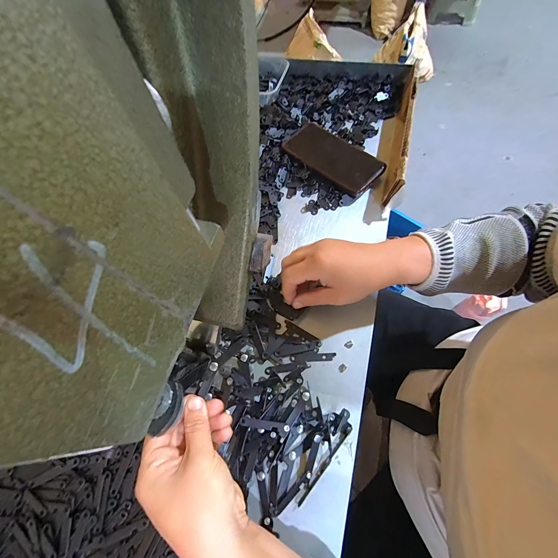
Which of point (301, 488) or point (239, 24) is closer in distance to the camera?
point (239, 24)

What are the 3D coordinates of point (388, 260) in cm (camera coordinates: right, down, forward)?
(11.7, -2.0, 29.9)

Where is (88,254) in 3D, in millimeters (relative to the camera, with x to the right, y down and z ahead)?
(-45, -6, 66)

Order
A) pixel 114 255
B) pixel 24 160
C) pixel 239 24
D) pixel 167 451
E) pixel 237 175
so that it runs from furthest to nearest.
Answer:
pixel 167 451 > pixel 237 175 > pixel 239 24 > pixel 114 255 > pixel 24 160

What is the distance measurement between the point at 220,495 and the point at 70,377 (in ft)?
0.652

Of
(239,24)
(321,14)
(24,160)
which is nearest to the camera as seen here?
(24,160)

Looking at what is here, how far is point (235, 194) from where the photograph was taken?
14.9 cm

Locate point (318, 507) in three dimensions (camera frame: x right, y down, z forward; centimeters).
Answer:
(3.8, 22.4, 27.1)

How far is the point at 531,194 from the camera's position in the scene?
4.914 ft

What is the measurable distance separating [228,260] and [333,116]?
0.468m

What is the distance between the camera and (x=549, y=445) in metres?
0.203

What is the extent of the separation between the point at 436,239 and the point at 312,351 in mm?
189

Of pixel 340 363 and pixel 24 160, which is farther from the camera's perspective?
pixel 340 363

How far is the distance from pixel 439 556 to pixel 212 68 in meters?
0.523

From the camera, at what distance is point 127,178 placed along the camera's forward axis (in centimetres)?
7.2

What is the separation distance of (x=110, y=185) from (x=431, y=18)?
2849mm

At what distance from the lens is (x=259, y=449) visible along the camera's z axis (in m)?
0.283

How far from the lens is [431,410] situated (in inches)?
14.82

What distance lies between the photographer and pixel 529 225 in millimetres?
299

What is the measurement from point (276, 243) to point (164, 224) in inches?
12.71

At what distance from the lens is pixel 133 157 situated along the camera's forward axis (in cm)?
7.3

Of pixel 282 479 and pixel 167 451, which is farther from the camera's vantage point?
pixel 282 479

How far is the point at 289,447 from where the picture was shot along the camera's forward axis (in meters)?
0.293
